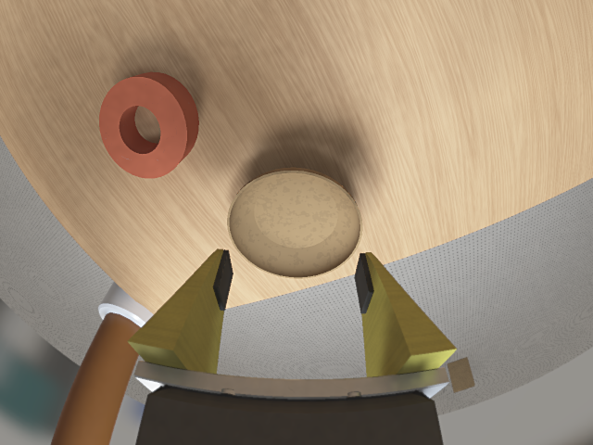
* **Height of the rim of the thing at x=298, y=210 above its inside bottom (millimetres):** 18 millimetres
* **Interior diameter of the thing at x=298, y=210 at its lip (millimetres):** 85 millimetres
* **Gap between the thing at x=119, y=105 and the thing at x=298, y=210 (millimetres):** 41 millimetres
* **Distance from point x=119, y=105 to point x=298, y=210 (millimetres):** 139 millimetres
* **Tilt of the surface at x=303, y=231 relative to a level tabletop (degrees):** 0°
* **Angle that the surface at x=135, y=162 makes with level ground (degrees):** 0°
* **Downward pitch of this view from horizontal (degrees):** 53°
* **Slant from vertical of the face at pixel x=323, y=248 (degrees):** 53°
